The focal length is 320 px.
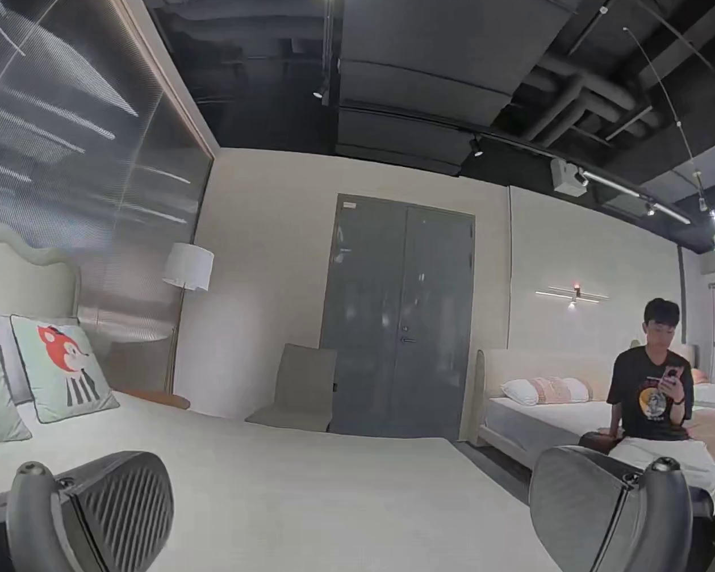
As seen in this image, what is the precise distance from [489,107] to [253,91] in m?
2.747

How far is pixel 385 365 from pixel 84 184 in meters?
2.735

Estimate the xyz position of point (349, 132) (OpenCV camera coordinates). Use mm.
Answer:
(-75, -1453, 2845)

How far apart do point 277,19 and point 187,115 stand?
46.02 inches

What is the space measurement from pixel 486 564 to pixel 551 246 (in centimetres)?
357.7

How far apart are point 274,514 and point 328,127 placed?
350.3cm

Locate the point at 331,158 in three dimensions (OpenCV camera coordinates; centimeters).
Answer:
(-26.6, -133.4, 320.0)

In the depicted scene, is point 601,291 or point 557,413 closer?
point 557,413

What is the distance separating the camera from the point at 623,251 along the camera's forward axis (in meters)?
3.368

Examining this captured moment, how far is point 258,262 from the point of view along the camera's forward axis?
2.960 meters

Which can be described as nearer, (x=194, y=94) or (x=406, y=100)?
(x=406, y=100)

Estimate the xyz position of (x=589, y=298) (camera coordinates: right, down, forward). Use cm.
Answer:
(274.7, 13.0, 319.6)

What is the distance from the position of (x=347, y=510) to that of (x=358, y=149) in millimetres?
3129

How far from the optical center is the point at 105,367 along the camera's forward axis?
5.378 feet

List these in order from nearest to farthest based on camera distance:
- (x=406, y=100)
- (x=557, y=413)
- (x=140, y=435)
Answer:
(x=140, y=435)
(x=557, y=413)
(x=406, y=100)

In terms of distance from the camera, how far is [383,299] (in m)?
3.024

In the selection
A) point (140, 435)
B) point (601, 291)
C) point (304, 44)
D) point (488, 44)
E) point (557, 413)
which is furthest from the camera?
point (601, 291)

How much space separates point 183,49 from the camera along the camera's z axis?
2.589m

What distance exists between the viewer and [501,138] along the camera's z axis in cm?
249.9

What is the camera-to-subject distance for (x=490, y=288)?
3.131 metres

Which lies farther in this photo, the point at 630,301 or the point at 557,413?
the point at 630,301

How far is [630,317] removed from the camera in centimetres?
322.4

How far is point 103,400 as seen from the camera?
3.111 feet
